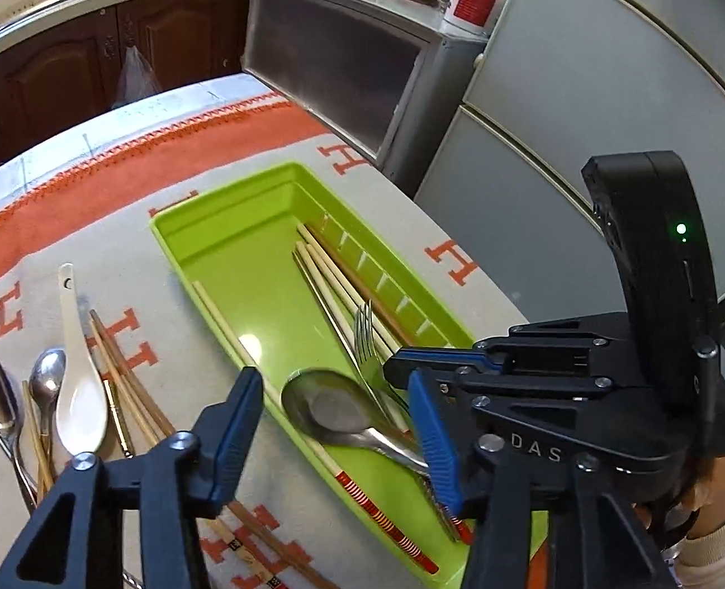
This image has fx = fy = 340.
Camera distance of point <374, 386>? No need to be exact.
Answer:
21 centimetres
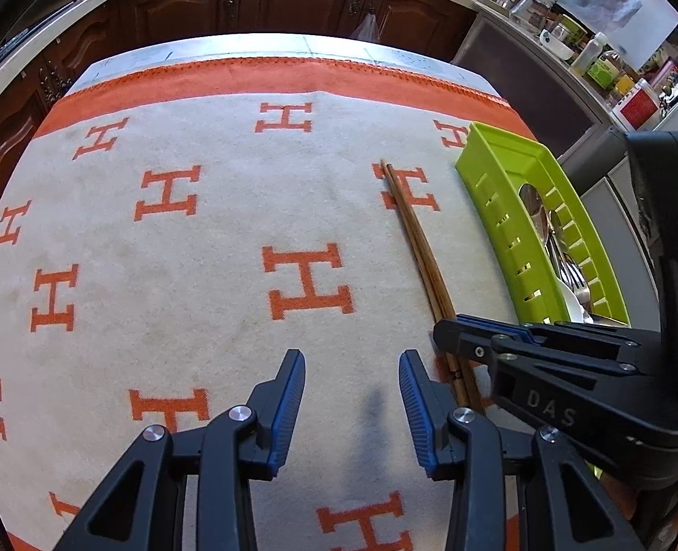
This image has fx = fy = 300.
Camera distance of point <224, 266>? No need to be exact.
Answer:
16 centimetres
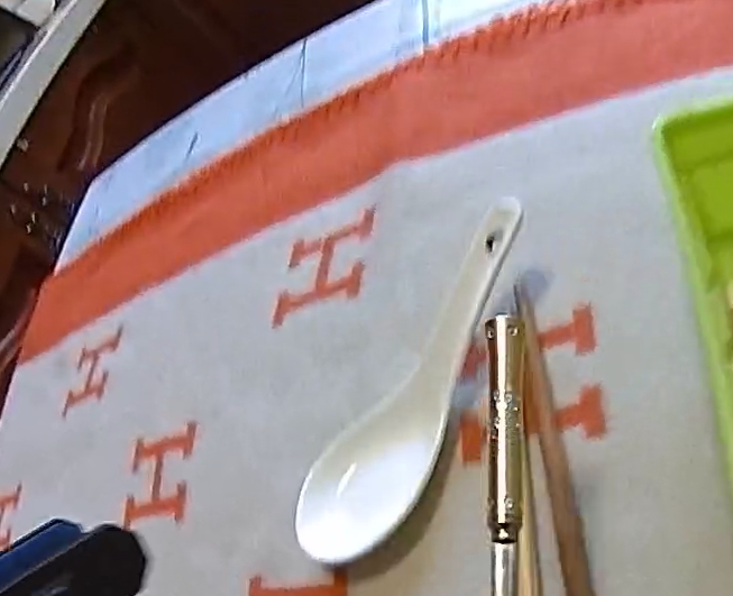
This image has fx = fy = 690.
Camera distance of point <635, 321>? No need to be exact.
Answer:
19 centimetres
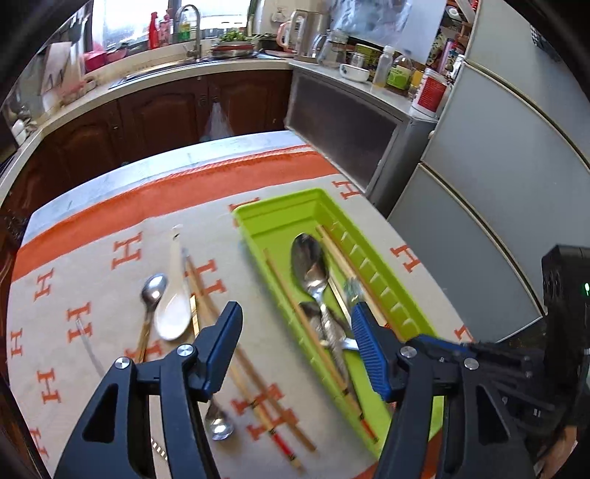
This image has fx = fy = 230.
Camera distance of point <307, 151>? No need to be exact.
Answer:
42 centimetres
